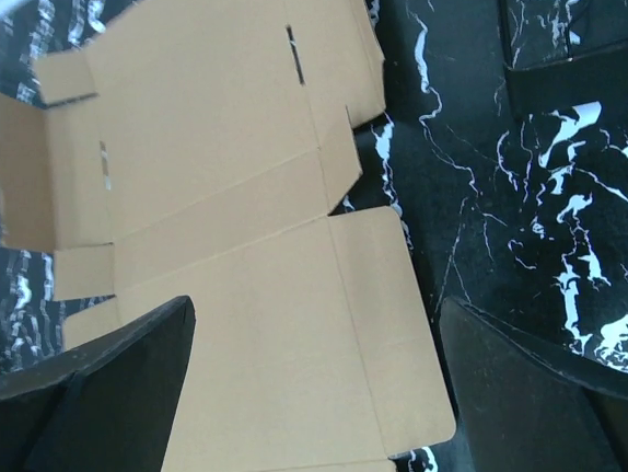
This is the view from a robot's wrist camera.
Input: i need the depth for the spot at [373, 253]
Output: 31.5 centimetres
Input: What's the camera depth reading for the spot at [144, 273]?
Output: 42.9 centimetres
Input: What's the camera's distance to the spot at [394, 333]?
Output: 30.1 centimetres
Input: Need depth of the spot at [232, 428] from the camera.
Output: 35.5 centimetres
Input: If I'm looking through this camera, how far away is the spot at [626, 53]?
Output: 19.8 centimetres
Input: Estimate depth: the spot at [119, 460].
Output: 9.3 centimetres
